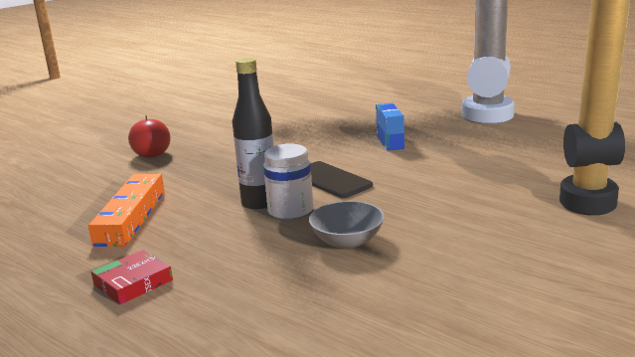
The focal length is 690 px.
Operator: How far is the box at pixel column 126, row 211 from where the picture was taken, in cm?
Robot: Roughly 103 centimeters.
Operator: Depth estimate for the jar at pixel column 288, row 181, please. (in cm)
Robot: Around 102 centimeters.
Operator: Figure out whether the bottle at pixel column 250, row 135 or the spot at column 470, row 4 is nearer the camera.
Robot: The bottle at pixel column 250, row 135 is in front.
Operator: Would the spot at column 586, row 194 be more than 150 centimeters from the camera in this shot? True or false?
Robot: False.
